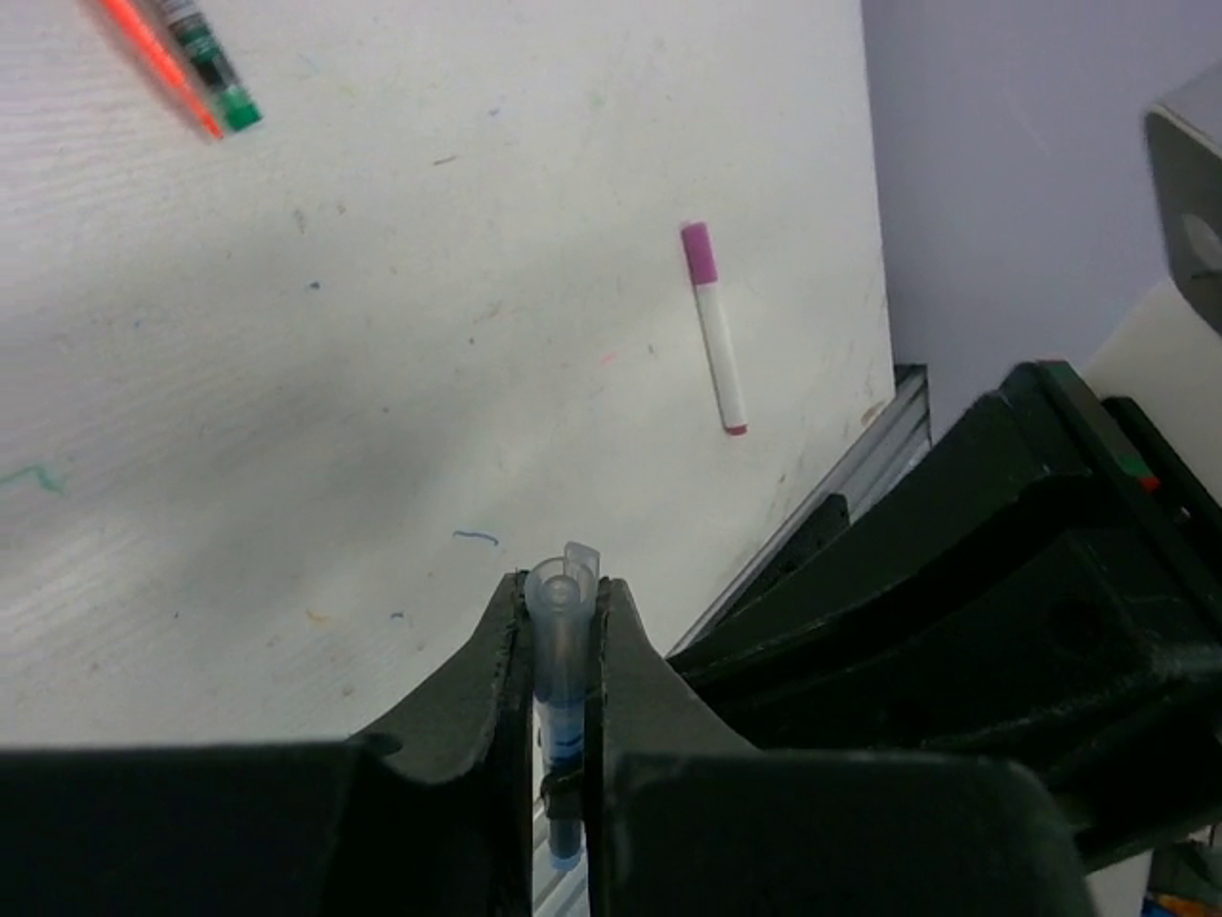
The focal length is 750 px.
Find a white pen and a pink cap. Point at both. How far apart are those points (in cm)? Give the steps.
White pen: pixel (722, 362), depth ≈ 41.9 cm
Pink cap: pixel (699, 249), depth ≈ 39.0 cm
Difference across the image ≈ 5.7 cm
Depth difference = 41.9 − 39.0 = 2.9 cm
Straight-line distance = √(difference across the image² + depth difference²) = √(5.7² + 2.9²) = 6.4 cm
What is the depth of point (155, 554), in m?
0.212
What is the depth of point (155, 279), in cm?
20.5
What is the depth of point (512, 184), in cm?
29.8
